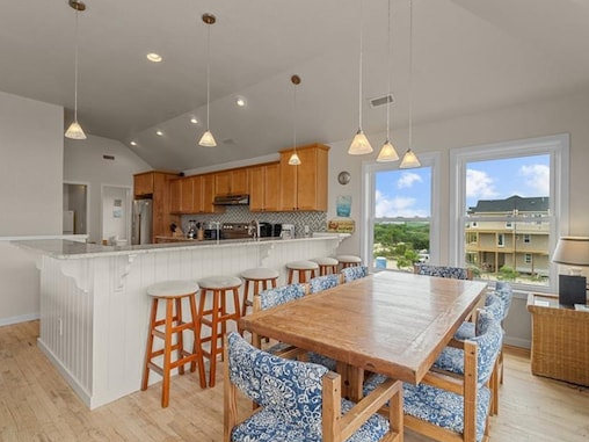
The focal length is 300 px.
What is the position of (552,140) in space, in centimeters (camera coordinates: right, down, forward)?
(268, -83, 333)

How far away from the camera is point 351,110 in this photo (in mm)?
4187

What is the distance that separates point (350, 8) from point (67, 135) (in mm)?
2693

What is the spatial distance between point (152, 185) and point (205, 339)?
5.32 meters

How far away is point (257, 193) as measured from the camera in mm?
5500

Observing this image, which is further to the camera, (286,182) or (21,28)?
(286,182)

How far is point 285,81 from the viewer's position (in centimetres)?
393

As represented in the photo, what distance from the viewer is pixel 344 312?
1.76 m

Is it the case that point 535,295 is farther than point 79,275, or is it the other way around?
point 535,295

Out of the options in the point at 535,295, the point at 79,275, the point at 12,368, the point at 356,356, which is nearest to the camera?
the point at 356,356

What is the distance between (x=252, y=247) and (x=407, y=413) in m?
2.28

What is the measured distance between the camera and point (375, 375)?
1976 millimetres

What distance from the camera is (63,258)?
176 centimetres

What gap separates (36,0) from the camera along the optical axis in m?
2.47

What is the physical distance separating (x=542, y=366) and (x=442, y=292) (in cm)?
144

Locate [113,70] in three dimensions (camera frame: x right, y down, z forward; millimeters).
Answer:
(-2230, -1842, 3592)

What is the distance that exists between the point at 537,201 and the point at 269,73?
3412mm

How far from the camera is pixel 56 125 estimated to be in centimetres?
432

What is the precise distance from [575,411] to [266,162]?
15.9ft

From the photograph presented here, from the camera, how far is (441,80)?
11.1 ft

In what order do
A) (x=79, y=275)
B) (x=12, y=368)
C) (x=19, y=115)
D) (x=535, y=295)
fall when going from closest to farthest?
1. (x=79, y=275)
2. (x=12, y=368)
3. (x=535, y=295)
4. (x=19, y=115)

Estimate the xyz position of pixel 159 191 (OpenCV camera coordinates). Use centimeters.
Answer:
(-319, -67, 689)

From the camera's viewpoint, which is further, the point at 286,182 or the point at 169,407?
the point at 286,182
